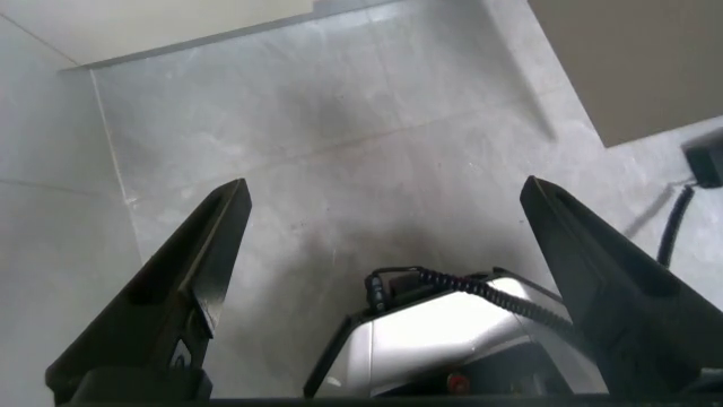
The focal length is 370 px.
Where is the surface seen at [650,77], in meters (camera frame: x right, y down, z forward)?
(0.425, -0.192, 0.535)

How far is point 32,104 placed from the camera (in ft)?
1.786

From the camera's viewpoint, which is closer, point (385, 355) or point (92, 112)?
point (385, 355)

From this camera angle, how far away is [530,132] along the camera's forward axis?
78.2 cm

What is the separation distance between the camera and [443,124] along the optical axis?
0.760m

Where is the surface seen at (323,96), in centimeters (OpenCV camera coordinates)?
(-7.3, -22.1, 73.3)

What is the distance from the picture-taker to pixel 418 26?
761 millimetres

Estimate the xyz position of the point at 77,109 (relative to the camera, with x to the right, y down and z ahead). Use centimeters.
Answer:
(-49.9, -17.5, 64.5)

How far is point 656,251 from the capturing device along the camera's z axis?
79.8 centimetres

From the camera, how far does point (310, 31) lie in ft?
2.417

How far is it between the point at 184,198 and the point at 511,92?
695 millimetres

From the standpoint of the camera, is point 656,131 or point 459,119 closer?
point 656,131

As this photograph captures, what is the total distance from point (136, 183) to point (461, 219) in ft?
2.081

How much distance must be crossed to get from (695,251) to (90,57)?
1261 mm

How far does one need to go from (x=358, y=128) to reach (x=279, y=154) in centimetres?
16.4

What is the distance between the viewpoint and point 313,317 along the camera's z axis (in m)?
0.720

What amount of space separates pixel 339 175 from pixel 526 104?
0.429m

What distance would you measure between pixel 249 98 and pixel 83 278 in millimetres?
413

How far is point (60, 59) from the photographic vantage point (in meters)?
0.585

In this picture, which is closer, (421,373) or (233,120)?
(421,373)

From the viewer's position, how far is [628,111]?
1.935ft
